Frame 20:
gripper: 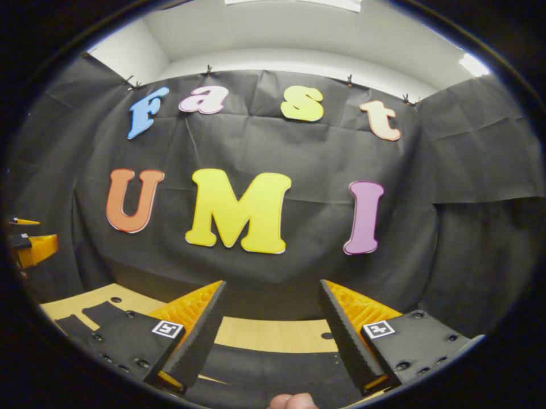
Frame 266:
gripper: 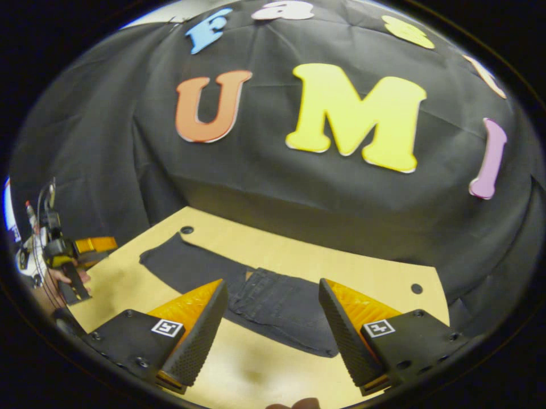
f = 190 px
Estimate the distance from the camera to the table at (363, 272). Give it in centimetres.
Depth: 48.5 centimeters.
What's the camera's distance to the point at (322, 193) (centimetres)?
Close to 48.0 centimeters.
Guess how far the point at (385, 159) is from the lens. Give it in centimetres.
Somewhere near 37.4 centimeters.
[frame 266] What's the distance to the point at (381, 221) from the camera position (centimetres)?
Depth: 45.6 centimeters.
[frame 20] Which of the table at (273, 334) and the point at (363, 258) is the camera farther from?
The point at (363, 258) is more distant.
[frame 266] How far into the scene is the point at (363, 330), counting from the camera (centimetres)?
5.9 centimeters or so.
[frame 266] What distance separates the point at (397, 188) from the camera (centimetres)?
39.0 centimeters.
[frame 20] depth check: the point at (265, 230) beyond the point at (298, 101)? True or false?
False.
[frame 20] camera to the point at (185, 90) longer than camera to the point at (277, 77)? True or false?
False.
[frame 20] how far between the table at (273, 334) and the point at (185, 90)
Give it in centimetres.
About 123.0 centimeters, straight-line.
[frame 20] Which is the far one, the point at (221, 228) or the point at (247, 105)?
It's the point at (247, 105).
